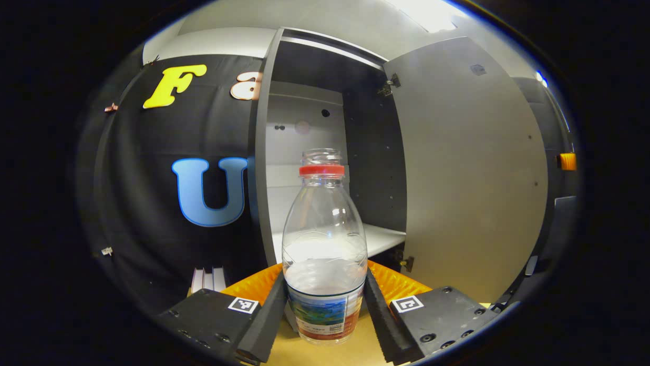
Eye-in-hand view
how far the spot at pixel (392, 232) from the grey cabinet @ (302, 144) about 42.8 centimeters
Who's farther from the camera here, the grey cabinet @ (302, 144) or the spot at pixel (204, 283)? the grey cabinet @ (302, 144)
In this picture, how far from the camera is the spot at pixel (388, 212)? about 47.4 centimeters
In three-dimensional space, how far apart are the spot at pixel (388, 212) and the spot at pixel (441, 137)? about 28.7 centimeters
